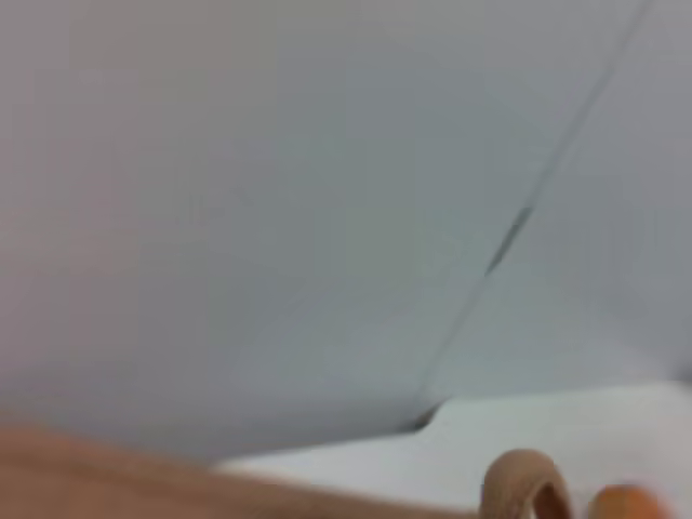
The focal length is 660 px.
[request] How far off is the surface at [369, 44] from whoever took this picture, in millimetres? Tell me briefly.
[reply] Approximately 262 mm.
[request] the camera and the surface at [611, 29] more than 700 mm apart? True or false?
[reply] False
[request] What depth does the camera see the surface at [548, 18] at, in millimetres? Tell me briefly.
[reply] 294 mm.
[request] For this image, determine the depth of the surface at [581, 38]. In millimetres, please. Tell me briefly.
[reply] It's roughly 309 mm from the lens.
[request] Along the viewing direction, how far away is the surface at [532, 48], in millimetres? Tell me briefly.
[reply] Maybe 298 mm.
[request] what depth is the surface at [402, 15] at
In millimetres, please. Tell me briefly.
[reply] That's 261 mm.
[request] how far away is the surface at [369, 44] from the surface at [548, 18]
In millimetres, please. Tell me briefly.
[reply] Just about 90 mm.
